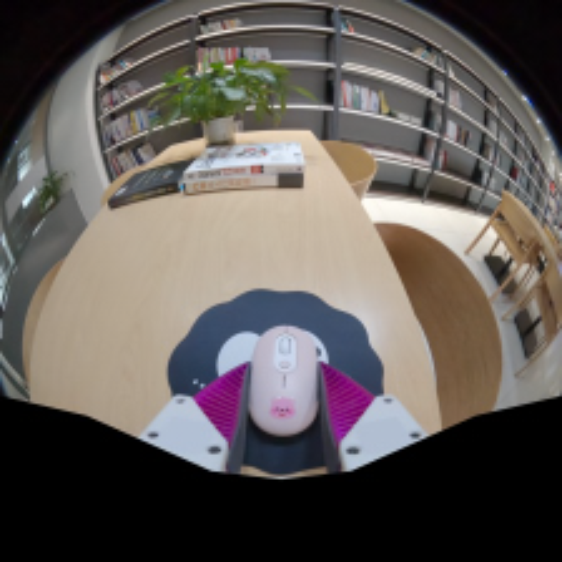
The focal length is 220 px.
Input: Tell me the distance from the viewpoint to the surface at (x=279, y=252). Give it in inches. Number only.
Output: 12.0
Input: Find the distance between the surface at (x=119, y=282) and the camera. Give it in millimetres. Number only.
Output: 274
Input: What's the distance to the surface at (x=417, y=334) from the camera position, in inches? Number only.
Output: 8.6
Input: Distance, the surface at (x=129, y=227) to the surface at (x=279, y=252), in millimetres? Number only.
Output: 334
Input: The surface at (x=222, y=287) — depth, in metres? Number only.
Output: 0.267
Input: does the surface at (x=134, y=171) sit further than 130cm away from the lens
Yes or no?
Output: No.
